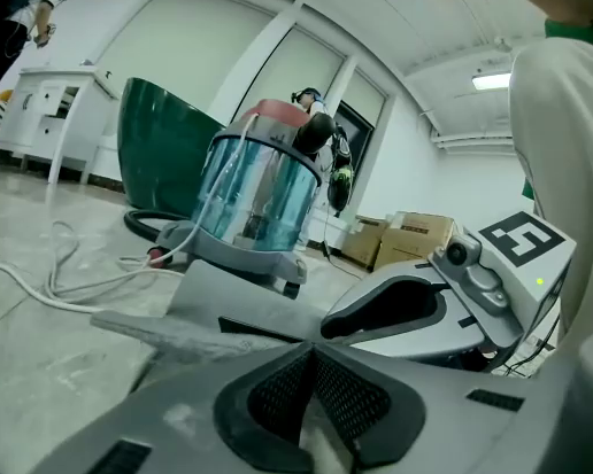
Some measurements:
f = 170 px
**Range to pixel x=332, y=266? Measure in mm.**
1169

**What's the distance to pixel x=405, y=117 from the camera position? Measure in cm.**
207.0

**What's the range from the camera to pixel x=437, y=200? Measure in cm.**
238.9

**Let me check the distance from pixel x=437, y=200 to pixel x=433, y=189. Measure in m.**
0.221

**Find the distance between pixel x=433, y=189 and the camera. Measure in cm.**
247.9

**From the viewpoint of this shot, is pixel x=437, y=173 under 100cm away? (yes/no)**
No

